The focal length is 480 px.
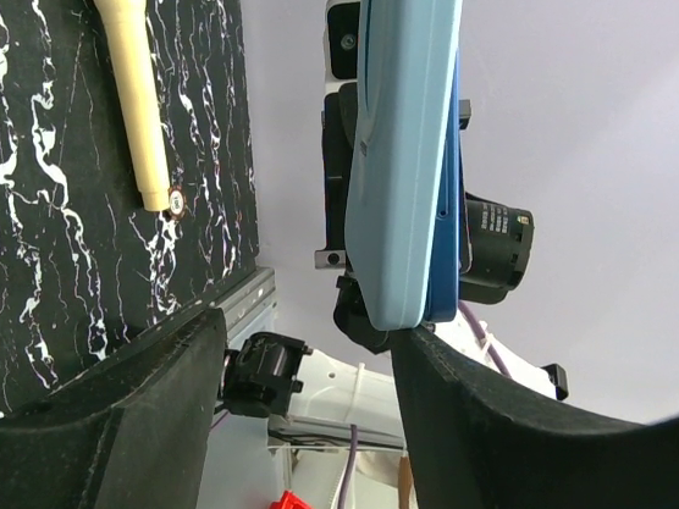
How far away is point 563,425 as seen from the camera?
6.6 cm

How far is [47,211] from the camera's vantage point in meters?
0.361

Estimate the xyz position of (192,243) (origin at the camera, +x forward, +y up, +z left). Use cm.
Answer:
(57.7, 1.3, 18.0)

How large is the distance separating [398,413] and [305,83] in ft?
1.594

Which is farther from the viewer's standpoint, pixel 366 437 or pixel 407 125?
pixel 366 437

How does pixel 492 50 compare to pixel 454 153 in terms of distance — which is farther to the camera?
pixel 492 50

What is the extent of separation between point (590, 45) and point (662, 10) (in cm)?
7.7

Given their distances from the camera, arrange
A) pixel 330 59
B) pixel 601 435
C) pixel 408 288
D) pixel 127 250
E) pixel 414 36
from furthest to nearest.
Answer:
pixel 127 250
pixel 330 59
pixel 408 288
pixel 414 36
pixel 601 435

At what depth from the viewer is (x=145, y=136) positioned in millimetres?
438

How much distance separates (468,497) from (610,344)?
74.2 centimetres

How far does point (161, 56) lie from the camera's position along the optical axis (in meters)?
0.503

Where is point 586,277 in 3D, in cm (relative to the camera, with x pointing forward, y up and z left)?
(69.2, -3.3, -34.9)

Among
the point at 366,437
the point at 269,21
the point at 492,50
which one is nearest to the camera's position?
the point at 492,50

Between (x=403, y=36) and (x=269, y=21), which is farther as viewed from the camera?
(x=269, y=21)

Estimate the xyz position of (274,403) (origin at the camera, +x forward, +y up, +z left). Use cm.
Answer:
(49.6, -15.7, 6.9)

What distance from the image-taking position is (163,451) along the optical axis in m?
0.089

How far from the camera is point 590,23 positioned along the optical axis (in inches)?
23.58

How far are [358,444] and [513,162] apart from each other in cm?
49.9

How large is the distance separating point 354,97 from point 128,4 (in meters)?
0.268

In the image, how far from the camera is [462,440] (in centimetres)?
8.3

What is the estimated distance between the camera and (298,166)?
751mm

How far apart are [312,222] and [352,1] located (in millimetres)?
531

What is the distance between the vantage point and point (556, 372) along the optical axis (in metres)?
0.478
